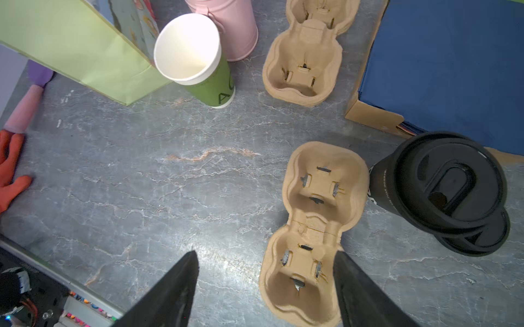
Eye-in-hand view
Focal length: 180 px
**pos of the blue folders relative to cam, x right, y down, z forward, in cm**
23.5, -11.4, 24.3

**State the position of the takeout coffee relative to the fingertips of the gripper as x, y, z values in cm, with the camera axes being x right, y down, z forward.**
14.8, -2.9, 6.2

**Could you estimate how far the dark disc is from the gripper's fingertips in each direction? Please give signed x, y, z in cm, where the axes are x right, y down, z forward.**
27.2, 4.4, 13.5

